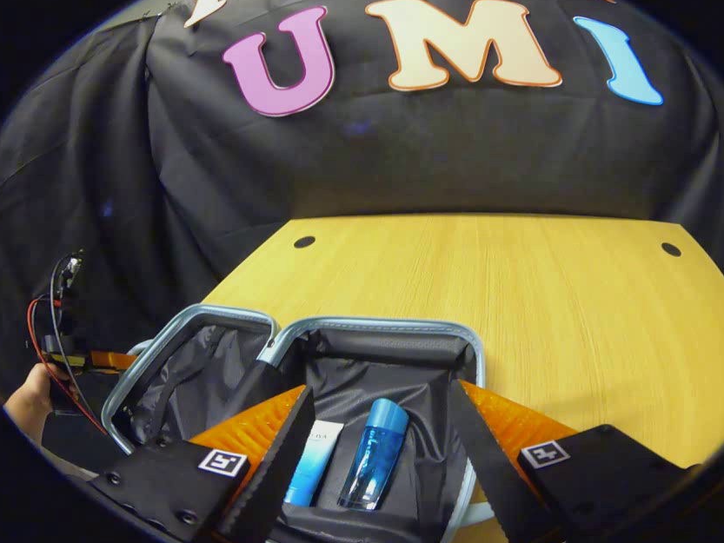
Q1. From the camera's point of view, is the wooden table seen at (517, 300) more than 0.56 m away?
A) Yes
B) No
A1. B)

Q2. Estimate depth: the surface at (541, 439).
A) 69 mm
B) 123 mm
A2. A)

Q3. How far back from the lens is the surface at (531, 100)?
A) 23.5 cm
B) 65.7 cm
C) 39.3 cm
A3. C)

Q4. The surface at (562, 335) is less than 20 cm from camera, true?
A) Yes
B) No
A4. B)

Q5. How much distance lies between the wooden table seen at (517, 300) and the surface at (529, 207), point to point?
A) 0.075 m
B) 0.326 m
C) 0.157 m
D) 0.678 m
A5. B)

